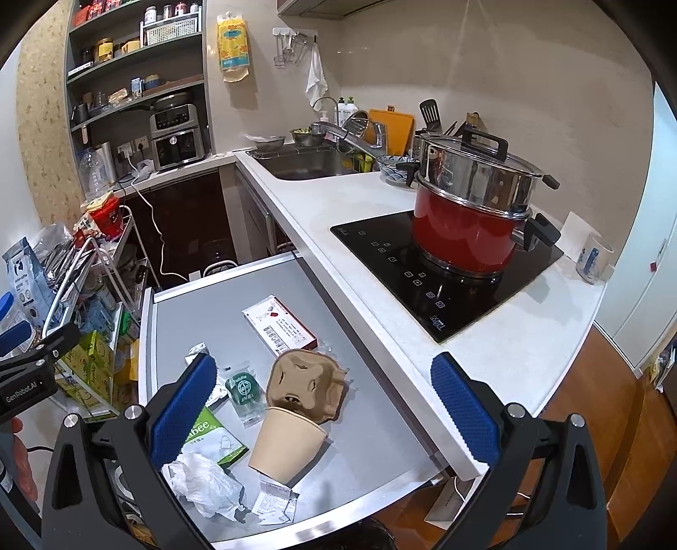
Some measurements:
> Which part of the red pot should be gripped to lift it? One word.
Handles
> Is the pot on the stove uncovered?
No, it has a lid.
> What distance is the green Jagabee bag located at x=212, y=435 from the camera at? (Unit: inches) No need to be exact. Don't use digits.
Eleven inches.
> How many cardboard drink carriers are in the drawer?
There is one cardboard drink carrier.
